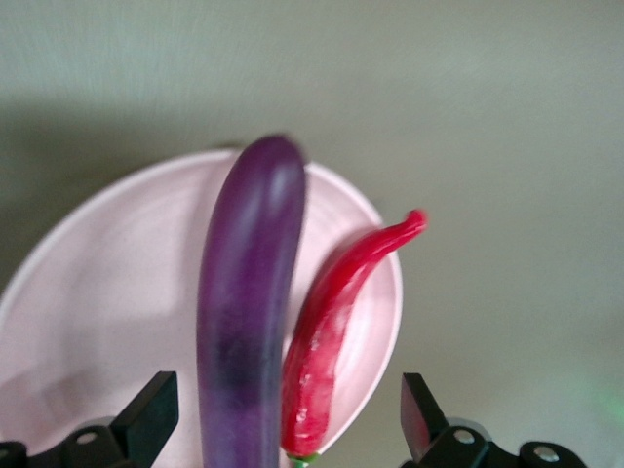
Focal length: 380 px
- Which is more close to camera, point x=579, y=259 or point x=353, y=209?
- Point x=353, y=209
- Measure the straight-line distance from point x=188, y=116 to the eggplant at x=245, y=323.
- 10.0 centimetres
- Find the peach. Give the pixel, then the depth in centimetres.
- I can't see the peach here.
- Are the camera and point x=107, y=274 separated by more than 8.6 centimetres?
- Yes
